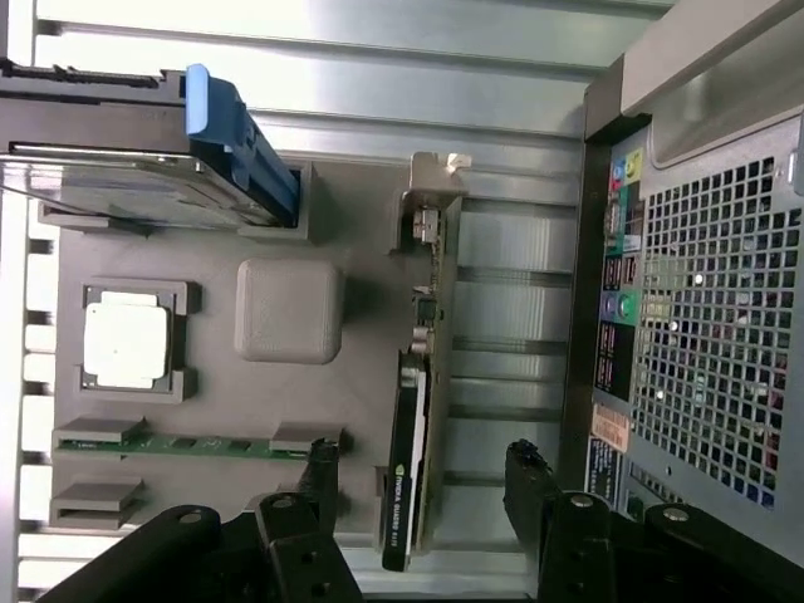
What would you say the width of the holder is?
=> around 29 millimeters
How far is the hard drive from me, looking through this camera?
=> around 150 millimeters
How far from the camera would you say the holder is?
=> around 136 millimeters
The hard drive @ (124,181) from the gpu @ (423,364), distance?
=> around 127 millimeters
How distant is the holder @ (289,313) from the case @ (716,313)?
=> around 154 millimeters
